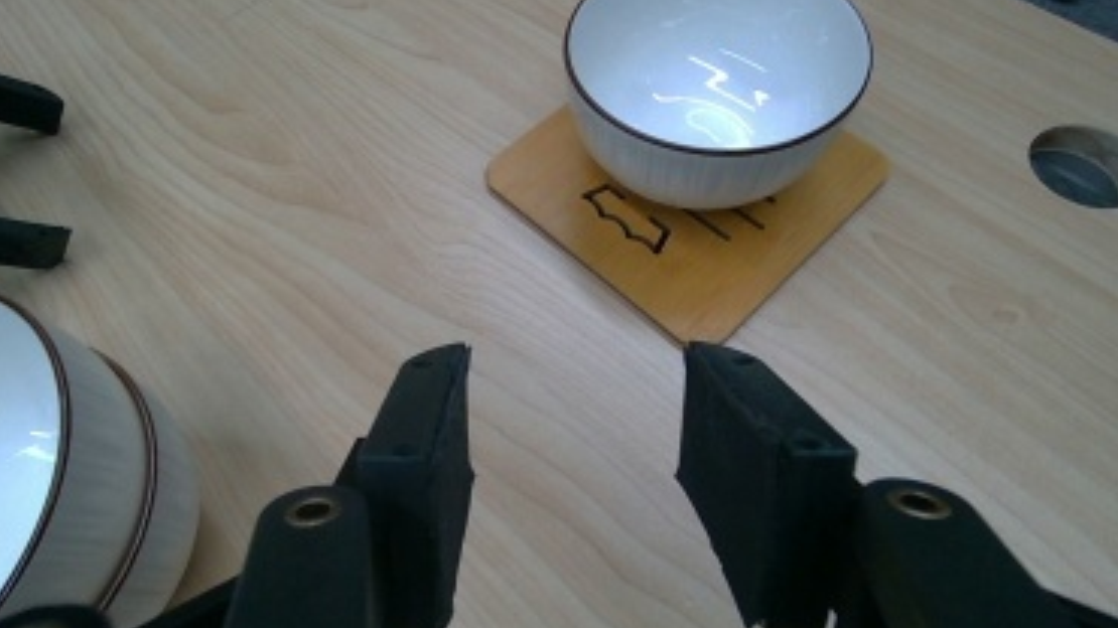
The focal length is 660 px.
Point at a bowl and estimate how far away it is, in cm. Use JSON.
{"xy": [720, 70], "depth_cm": 26.6}
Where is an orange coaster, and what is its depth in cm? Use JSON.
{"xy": [696, 267], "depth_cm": 28.5}
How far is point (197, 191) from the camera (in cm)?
32.4
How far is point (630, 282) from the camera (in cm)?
28.4
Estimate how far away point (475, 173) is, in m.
0.32
